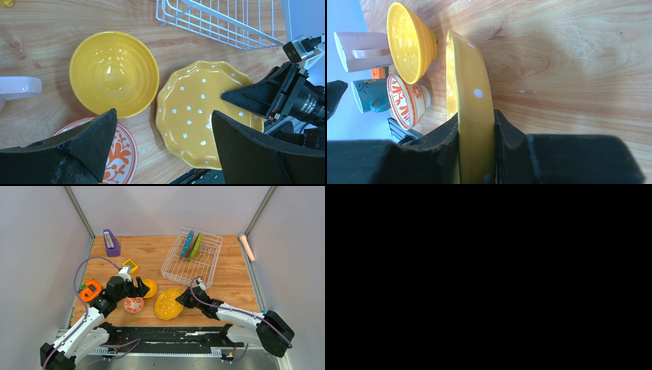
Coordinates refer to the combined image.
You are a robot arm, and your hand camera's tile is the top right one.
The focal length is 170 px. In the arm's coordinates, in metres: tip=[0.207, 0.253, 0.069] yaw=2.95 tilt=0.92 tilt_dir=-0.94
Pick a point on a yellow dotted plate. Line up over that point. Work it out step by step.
Yellow dotted plate: at (470, 77)
Where the gripper would land: (517, 95)
Gap right in the picture ≈ 0.020 m, ignoring height (the point only appears left of the landing spot because of the viewpoint)
Gap up in the picture ≈ 0.040 m
Picture right, in the arm's axes = (cos(yaw), sin(yaw)) = (cos(2.95), sin(2.95)) = (-0.982, 0.190)
Picture up, in the arm's axes = (-sin(yaw), cos(yaw)) = (-0.190, -0.982)
Move = gap right × picture right + gap up × picture up = 0.020 × (-0.982, 0.190) + 0.040 × (-0.190, -0.982) = (-0.027, -0.035) m
New position = tip + move = (0.207, 0.253) + (-0.027, -0.035) = (0.180, 0.218) m
Length of the move = √((-0.027)² + (-0.035)²) = 0.044 m
Lined up to begin with (within 0.02 m)? 0.044 ≥ 0.02, so no
